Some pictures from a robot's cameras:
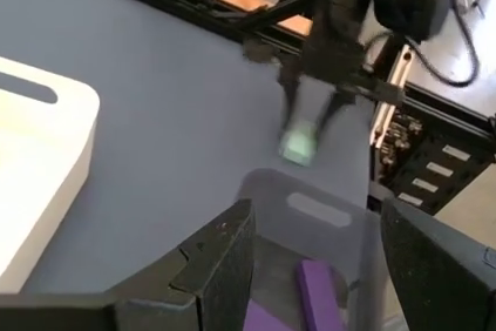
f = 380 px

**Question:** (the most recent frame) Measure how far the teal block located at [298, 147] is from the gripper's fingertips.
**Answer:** 31.9 cm

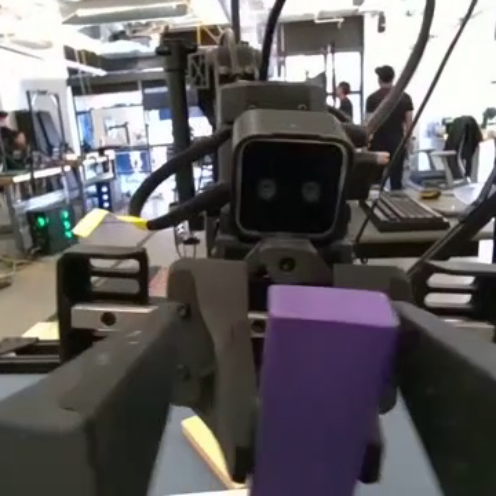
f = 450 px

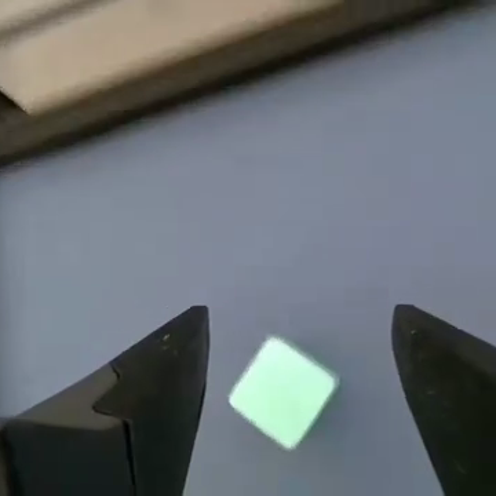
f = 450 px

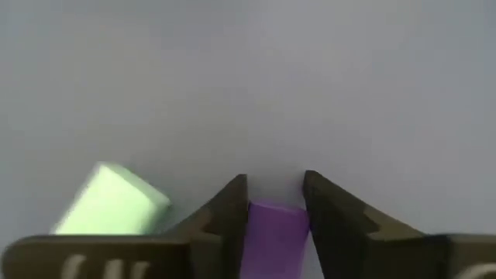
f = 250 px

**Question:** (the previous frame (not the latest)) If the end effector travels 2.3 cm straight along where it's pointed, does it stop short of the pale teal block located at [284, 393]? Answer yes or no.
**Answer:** yes

